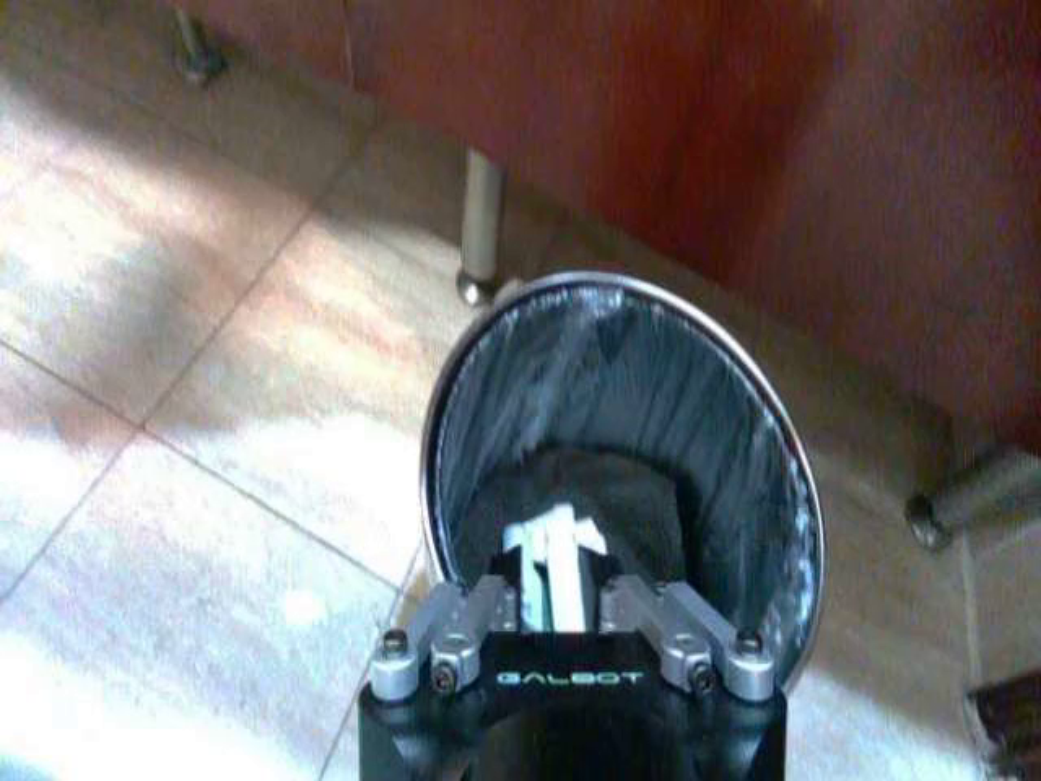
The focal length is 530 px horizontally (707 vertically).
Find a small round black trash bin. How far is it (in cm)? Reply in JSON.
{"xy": [591, 362], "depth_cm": 39.7}
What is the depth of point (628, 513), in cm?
44.4
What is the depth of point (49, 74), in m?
0.733
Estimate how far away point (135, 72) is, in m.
0.759
